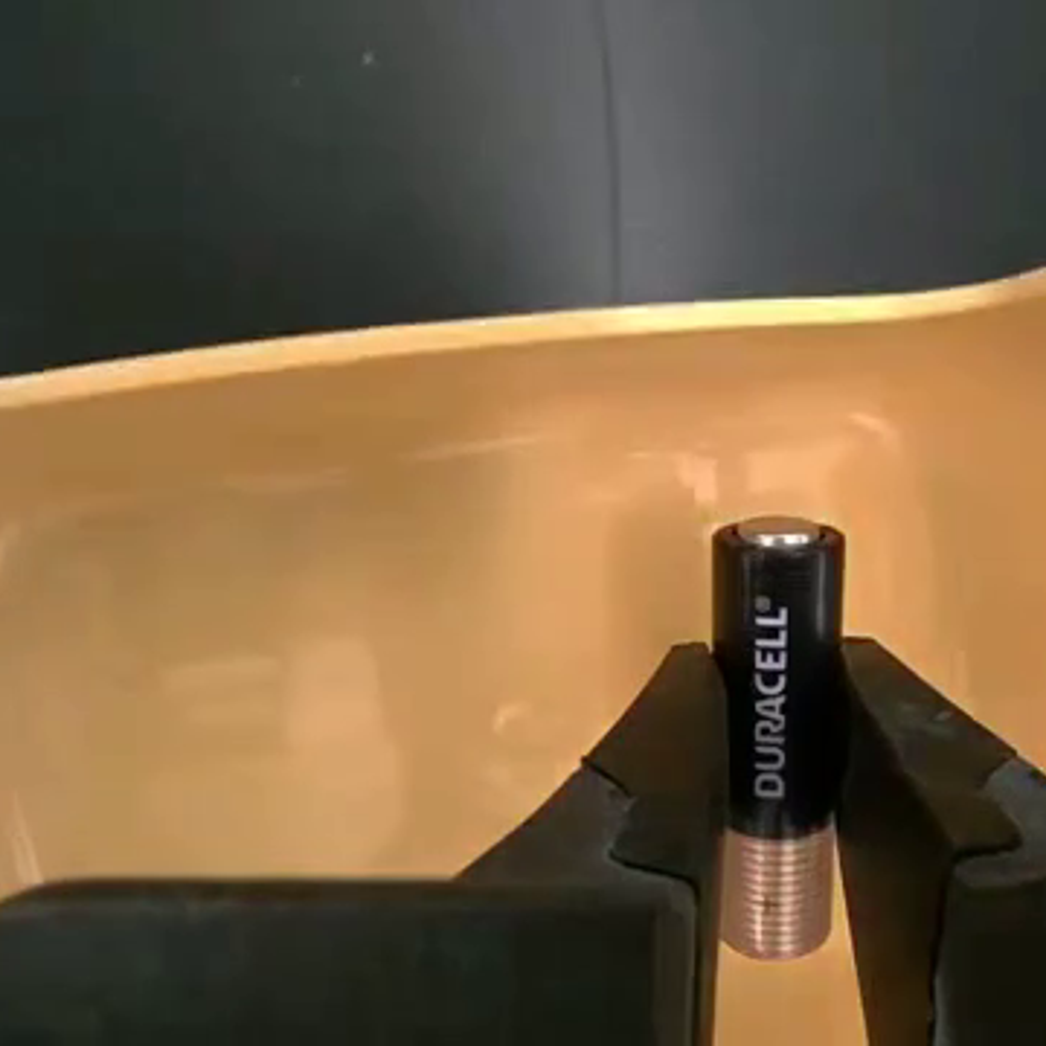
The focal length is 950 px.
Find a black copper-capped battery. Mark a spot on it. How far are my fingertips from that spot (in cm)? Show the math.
Where the fingertips would meet: at (743, 689), depth ≈ 10.9 cm
Black copper-capped battery: at (774, 550), depth ≈ 8.8 cm
Forward = object depth - fingertip depth = 8.8 - 10.9 = -2.1 cm
Right of the fingertips ≈ 0.1 cm
Down from the fingertips ≈ -1.6 cm
Straight-line distance = √(forward² + right² + down²) = √((-2.1)² + 0.1² + (-1.6)²) = 2.6 cm
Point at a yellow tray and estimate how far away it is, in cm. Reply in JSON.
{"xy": [204, 611], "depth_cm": 11.7}
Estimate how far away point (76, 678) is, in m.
0.115
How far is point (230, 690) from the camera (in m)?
0.119
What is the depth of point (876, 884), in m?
0.076
